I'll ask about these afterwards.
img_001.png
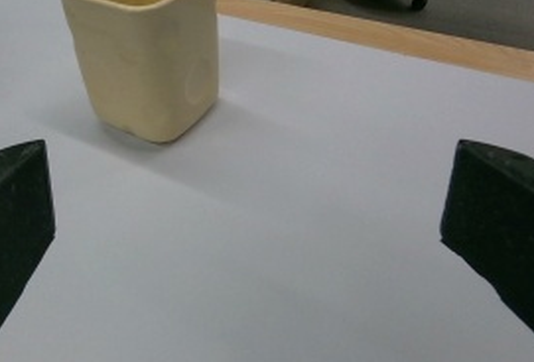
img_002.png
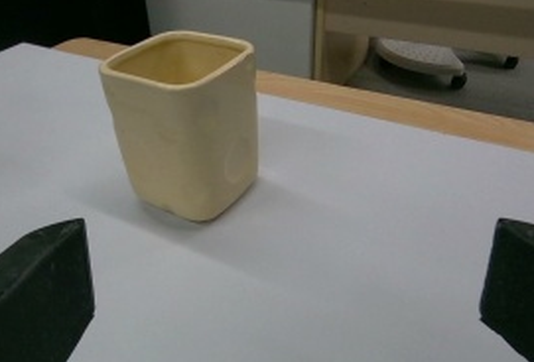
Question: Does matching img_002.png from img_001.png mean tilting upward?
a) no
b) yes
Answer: b

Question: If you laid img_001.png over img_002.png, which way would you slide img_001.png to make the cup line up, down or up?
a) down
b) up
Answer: a

